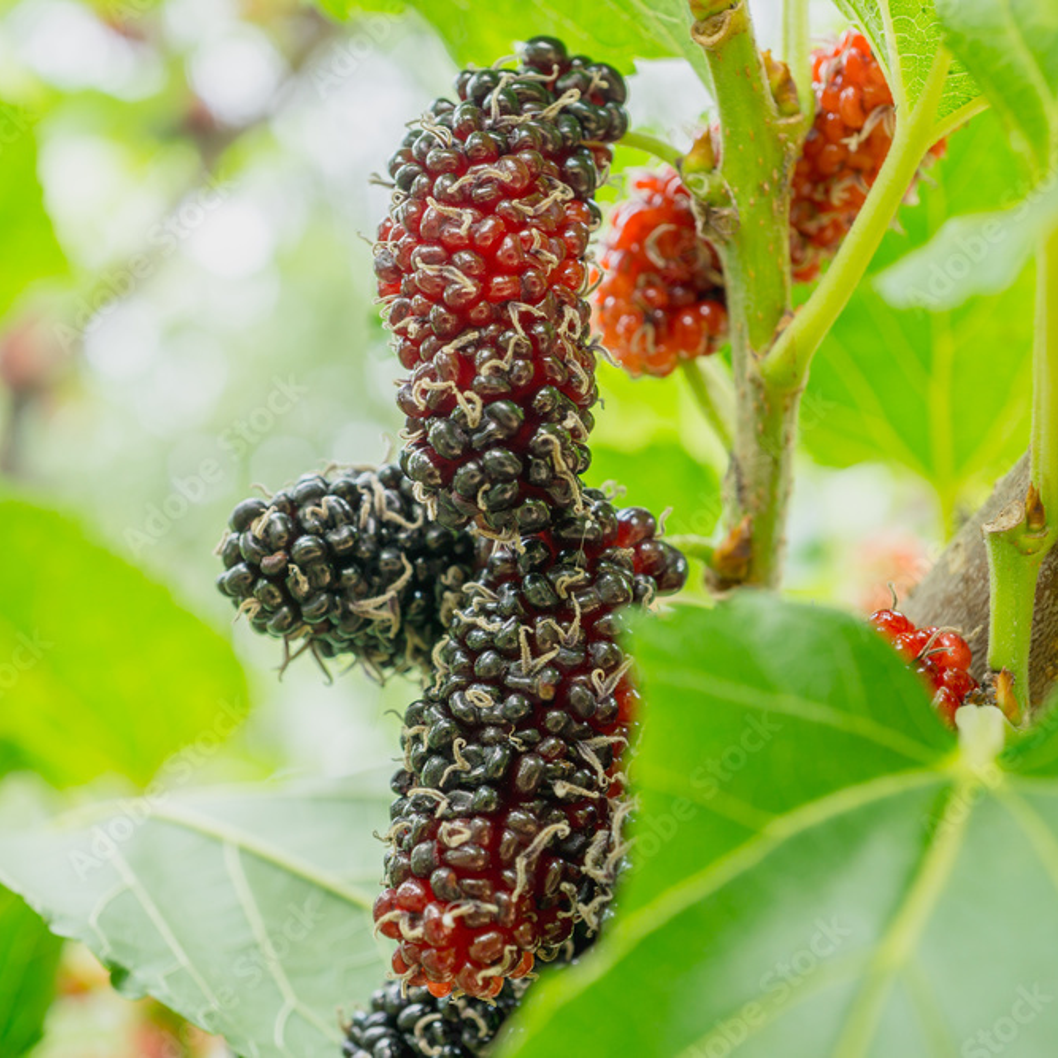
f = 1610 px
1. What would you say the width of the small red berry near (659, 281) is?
~10mm.
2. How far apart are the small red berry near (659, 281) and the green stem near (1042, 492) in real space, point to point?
~44mm.
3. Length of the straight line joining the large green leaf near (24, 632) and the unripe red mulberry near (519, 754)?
~104mm.
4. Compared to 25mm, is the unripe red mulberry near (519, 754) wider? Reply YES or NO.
NO.
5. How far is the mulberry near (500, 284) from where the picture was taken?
~102mm.
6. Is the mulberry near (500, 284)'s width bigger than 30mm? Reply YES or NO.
NO.
